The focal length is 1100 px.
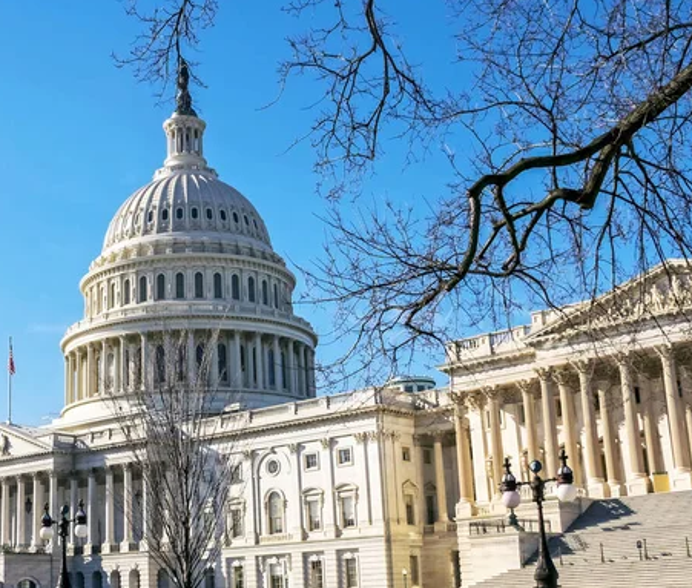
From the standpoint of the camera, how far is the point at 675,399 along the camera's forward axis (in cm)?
6407

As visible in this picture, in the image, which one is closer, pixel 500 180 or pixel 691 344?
pixel 500 180

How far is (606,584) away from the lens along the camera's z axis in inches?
1878

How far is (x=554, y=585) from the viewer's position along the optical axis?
22.3 m

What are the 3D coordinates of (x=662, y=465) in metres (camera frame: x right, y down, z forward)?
(19.79, 10.76, 68.39)

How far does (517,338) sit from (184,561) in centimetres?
4347

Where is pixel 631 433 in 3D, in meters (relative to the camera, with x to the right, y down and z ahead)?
(17.36, 8.50, 66.47)

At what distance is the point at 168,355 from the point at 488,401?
35.5 m

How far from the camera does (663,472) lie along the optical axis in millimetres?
67650

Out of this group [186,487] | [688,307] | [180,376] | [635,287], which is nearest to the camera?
[635,287]

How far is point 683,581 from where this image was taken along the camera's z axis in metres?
44.8

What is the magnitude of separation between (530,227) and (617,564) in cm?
4371

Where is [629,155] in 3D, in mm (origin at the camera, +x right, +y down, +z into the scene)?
(2640, -1284, 10086)

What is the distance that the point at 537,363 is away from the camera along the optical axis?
71485 mm

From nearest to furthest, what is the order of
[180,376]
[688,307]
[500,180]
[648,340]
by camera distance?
[500,180], [180,376], [688,307], [648,340]

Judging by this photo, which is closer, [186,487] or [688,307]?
[186,487]

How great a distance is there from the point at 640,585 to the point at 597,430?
83.8 feet

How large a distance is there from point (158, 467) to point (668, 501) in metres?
34.9

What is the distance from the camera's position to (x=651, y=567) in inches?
1882

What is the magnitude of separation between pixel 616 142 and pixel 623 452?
64077mm

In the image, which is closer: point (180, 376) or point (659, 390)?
point (180, 376)

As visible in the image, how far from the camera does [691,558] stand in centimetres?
4779

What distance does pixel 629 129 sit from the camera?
30.0ft
